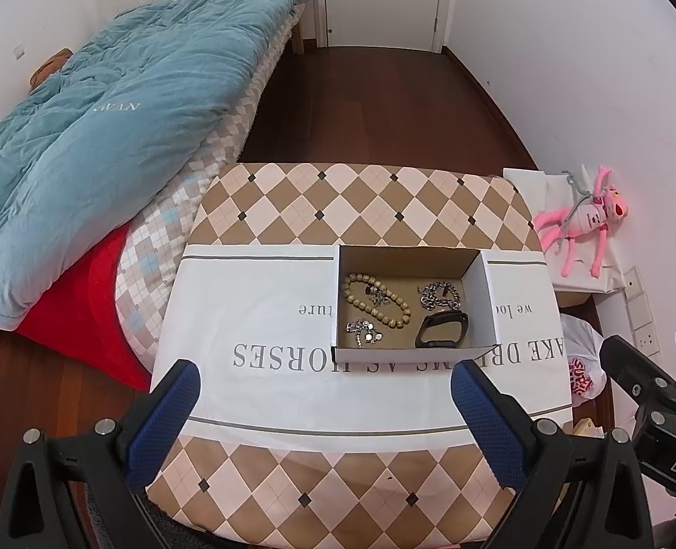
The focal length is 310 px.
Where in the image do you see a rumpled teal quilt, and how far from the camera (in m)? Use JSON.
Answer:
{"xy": [112, 133], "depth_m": 0.335}

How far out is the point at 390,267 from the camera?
1.246ft

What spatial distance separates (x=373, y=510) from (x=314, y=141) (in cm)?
127.3

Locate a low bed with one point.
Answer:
[233, 104]

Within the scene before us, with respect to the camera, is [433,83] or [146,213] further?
[433,83]

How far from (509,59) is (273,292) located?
5.122 feet

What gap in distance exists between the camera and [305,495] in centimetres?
27.4

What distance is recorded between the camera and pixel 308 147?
1200 millimetres

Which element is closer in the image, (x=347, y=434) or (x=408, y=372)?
(x=347, y=434)

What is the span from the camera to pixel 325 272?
408 mm

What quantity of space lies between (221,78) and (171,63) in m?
0.11

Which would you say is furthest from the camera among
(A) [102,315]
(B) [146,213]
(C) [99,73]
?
(C) [99,73]

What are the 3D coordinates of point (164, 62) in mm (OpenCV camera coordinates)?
(-340, -425, 427)

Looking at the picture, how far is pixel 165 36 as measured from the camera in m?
0.76

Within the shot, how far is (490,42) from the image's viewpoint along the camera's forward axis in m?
1.15

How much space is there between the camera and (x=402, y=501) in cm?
26.9

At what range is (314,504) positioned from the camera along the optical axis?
268 mm

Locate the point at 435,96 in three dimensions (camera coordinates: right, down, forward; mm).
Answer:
(557, -994, 1440)

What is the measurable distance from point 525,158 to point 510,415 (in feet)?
4.75
